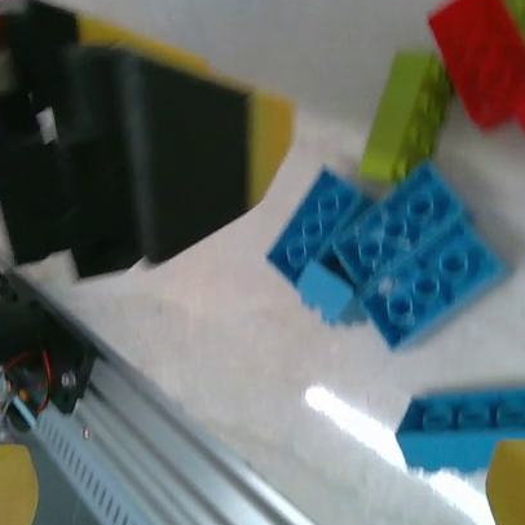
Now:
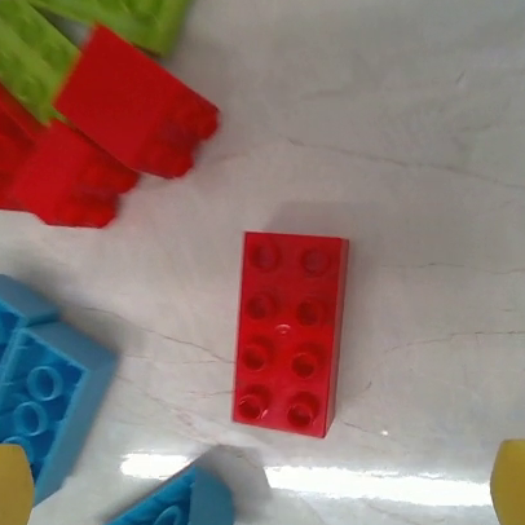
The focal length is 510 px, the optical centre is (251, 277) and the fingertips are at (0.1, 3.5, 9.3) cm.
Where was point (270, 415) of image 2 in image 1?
out of view
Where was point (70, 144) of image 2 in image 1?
out of view
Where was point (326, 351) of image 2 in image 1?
out of view
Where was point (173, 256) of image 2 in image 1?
out of view
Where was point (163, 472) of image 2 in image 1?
[506, 379]
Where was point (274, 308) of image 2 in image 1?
out of view
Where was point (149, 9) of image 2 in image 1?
out of view
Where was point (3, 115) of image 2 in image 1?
[514, 46]
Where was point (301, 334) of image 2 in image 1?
out of view
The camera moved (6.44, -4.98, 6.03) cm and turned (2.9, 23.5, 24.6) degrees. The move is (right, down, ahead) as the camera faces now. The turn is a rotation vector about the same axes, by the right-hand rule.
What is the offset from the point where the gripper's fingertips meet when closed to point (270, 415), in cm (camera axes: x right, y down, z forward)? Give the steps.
Match in image 1: out of view, so can't triangulate
Depth ~ 16.3 cm
Right of the camera = (x - centre x) * depth / focal length = (270 - 251) * 16.3 / 510 = 0.6 cm
Down from the camera = (y - centre y) * depth / focal length = (415 - 277) * 16.3 / 510 = 4.4 cm
Offset = (right, down, depth) - fingertips = (0.6, 4.4, 16.3) - (0.1, 3.5, 9.3) = (0.5, 0.9, 7.0) cm
Is that point where the fingertips would close? no
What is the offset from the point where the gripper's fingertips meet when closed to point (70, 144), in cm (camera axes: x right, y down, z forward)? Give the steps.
Match in image 1: out of view, so can't triangulate
Depth ~ 16.8 cm
Right of the camera = (x - centre x) * depth / focal length = (70 - 251) * 16.8 / 510 = -6.0 cm
Down from the camera = (y - centre y) * depth / focal length = (144 - 277) * 16.8 / 510 = -4.4 cm
Offset = (right, down, depth) - fingertips = (-6.0, -4.4, 16.8) - (0.1, 3.5, 9.3) = (-6.1, -7.9, 7.5) cm
Is that point where the fingertips would close? no
